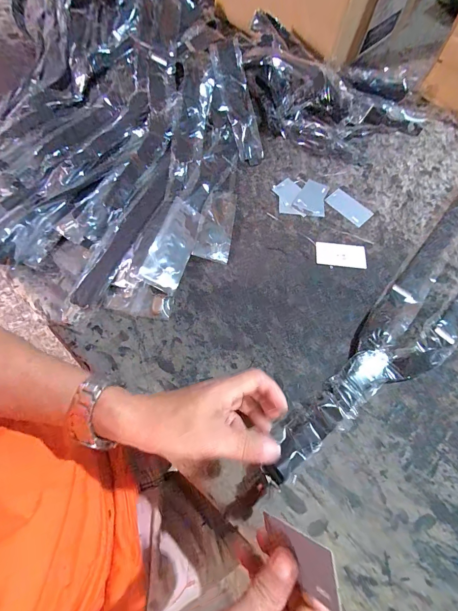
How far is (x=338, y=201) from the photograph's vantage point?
1.612 ft

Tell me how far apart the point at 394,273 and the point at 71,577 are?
0.505 meters

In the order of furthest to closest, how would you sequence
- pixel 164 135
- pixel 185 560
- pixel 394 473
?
pixel 164 135, pixel 185 560, pixel 394 473

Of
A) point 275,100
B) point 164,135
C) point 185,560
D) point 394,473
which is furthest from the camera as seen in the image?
point 275,100

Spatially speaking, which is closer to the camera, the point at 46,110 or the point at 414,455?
the point at 414,455

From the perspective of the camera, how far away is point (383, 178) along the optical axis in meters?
0.518

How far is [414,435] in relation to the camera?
1.117 feet

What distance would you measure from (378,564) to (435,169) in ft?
1.929

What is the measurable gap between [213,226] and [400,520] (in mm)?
413

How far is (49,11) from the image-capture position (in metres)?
0.567

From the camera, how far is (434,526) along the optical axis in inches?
11.93

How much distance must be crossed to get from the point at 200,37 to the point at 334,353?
0.635m

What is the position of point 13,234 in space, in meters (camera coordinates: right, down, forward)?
(-0.285, -0.094, 0.402)

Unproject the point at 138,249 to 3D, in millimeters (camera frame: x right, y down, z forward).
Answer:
(-121, -75, 406)

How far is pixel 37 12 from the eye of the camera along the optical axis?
61.1 cm

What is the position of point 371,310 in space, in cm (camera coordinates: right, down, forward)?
(18.8, 0.7, 39.9)

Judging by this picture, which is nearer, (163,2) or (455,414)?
(455,414)

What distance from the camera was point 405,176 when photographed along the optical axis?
52.2 cm

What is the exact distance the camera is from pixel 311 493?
1.026 ft

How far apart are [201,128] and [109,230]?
0.757 ft

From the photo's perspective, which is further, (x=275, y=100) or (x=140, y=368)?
(x=275, y=100)

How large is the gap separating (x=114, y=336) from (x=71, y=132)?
364mm

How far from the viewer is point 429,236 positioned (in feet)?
1.521
